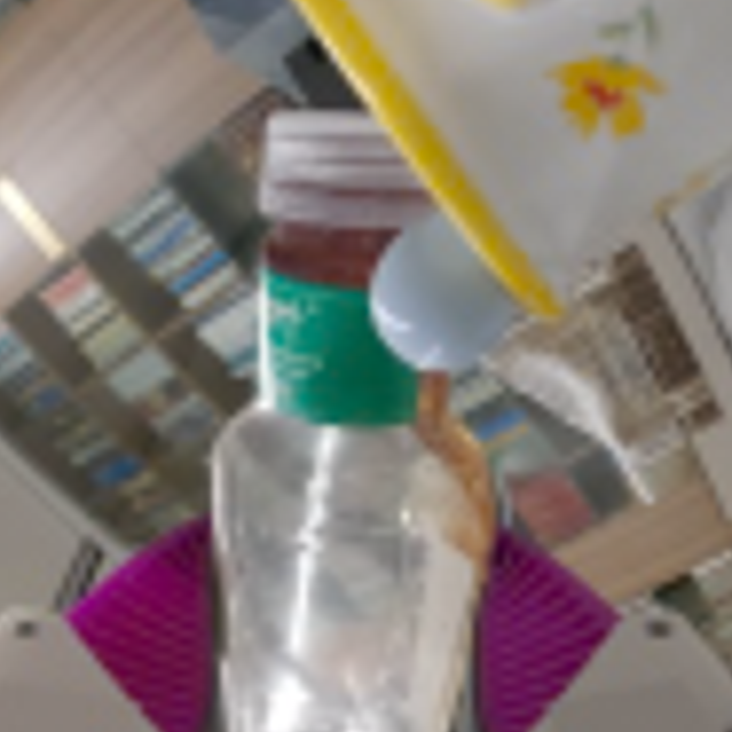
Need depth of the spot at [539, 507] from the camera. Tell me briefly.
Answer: The depth of the spot at [539, 507] is 2.90 m.
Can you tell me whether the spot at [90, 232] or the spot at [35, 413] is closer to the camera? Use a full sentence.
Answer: Of the spot at [90, 232] and the spot at [35, 413], the camera is closer to the spot at [90, 232].
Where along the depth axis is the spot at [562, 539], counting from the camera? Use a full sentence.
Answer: The photo places the spot at [562, 539] at a depth of 3.00 m.
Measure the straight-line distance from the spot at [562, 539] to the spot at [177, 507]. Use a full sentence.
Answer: The distance of the spot at [562, 539] from the spot at [177, 507] is about 1.74 m.
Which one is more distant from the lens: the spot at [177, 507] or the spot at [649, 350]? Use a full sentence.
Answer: In this photo, of the spot at [177, 507] and the spot at [649, 350], the more distant one is the spot at [177, 507].
